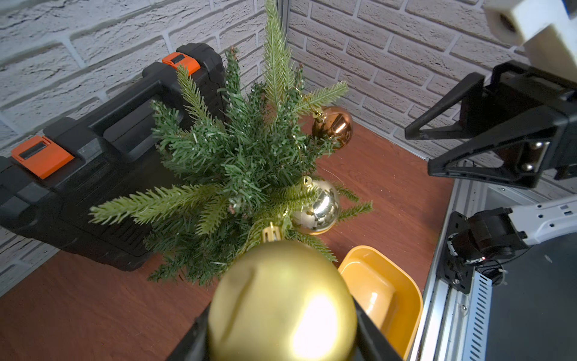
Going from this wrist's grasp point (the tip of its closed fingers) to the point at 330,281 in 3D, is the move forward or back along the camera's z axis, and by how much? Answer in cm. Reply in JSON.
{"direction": "back", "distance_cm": 2.2}

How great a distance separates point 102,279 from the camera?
1.368ft

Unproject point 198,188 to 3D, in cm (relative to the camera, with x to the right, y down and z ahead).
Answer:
(-7.2, 0.2, 17.1)

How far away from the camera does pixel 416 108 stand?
0.66 metres

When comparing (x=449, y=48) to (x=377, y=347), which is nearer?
(x=377, y=347)

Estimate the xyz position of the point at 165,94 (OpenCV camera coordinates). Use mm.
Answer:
(-190, -136, 323)

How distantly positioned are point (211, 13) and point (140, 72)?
0.754 ft

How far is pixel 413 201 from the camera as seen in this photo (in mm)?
587

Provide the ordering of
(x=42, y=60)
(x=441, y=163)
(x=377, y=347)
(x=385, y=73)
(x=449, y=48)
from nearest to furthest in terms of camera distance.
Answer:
1. (x=377, y=347)
2. (x=441, y=163)
3. (x=42, y=60)
4. (x=449, y=48)
5. (x=385, y=73)

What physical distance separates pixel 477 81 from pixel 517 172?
93 millimetres

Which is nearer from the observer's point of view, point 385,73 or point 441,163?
point 441,163

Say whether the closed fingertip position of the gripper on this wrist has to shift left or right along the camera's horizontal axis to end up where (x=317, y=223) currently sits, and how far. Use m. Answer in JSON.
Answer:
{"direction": "right", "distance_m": 0.031}

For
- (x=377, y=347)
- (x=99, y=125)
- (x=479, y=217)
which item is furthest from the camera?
(x=479, y=217)

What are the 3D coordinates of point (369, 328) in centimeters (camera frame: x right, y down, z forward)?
(3.0, 4.7, 7.1)

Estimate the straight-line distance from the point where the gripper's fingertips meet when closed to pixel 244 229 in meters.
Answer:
0.15

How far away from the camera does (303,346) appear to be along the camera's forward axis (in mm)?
62

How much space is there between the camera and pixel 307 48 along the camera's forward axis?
2.415 feet

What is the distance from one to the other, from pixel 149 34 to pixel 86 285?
503 mm

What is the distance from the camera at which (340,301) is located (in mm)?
71

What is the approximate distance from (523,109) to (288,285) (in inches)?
9.54

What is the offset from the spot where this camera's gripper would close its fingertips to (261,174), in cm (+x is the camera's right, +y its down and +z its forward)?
(-2.1, -6.0, 8.9)

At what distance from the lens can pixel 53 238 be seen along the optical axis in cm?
25.0

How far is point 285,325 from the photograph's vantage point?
0.207 ft

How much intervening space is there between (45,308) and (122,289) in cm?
13.1

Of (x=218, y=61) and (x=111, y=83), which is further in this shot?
(x=111, y=83)

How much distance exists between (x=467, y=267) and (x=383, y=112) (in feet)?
1.64

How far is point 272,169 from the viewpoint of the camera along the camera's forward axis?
19.2 cm
